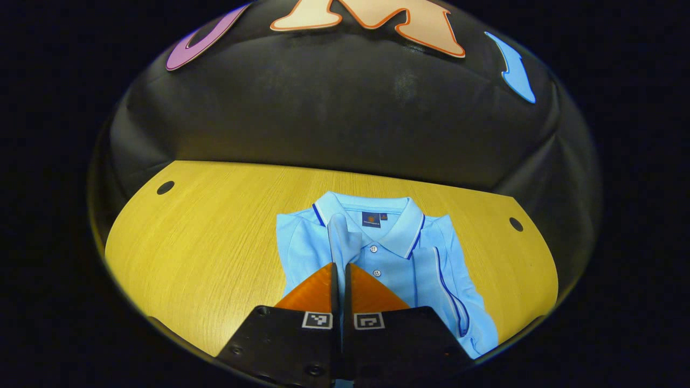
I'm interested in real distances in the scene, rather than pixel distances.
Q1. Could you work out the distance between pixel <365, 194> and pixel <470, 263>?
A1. About 19.9 cm, straight-line.

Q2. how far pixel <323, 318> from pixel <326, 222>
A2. ~15.0 cm

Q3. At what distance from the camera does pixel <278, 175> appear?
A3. It's about 28.6 cm away.

